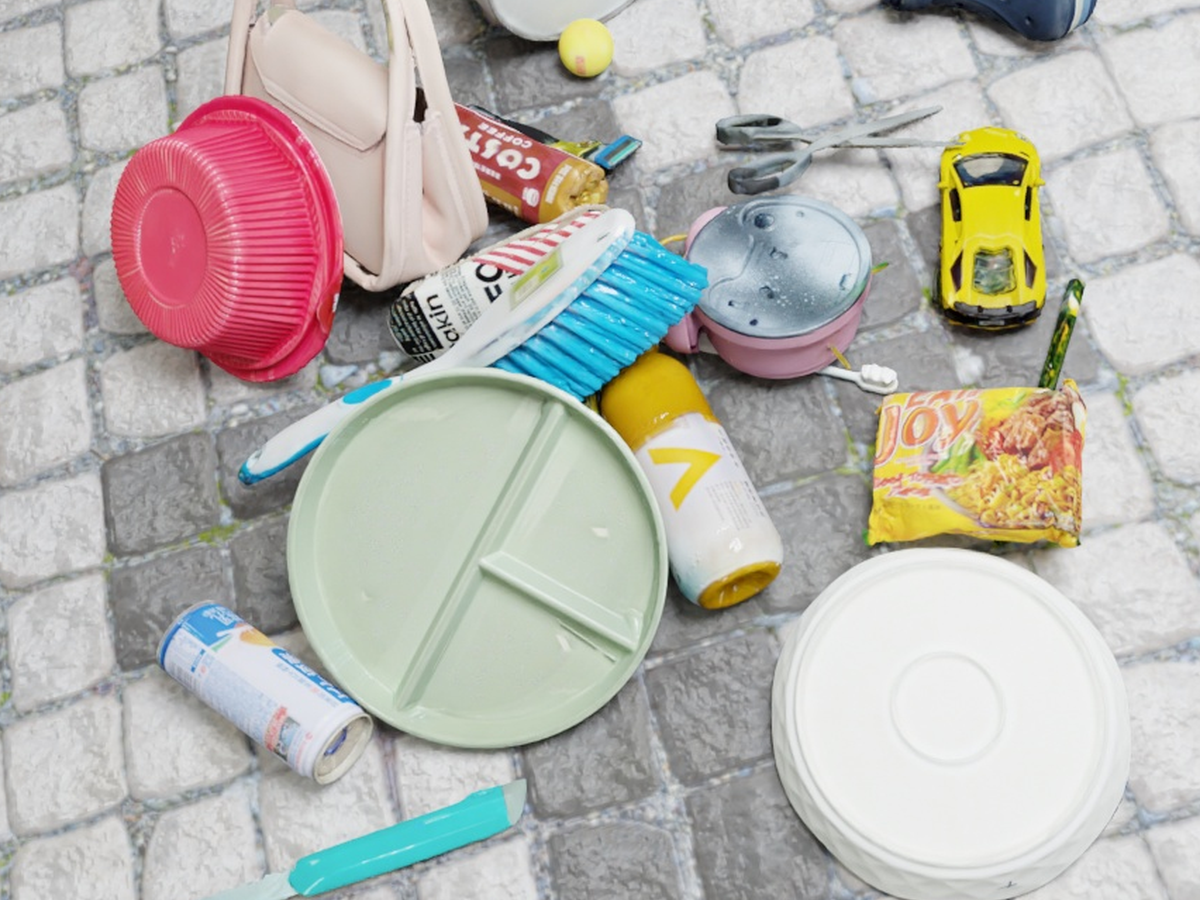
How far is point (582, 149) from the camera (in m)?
0.920
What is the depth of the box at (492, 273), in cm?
83.3
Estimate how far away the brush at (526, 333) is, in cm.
79.8
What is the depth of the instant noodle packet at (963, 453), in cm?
77.3
